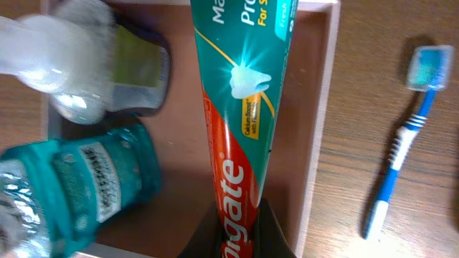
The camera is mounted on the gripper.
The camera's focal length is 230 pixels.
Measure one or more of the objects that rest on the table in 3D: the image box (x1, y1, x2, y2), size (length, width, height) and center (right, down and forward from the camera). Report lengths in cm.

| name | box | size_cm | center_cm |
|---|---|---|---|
| blue and white toothbrush | [365, 46, 454, 240] | [17.6, 2.5, 1.6] | [15.2, 1.8, 20.7] |

